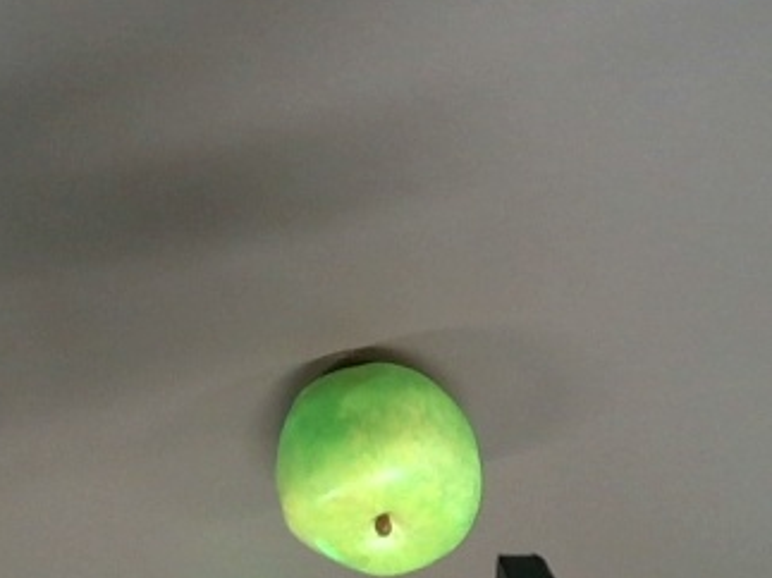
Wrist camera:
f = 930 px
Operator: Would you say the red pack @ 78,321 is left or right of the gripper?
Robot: no red pack visible
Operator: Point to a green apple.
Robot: 378,469
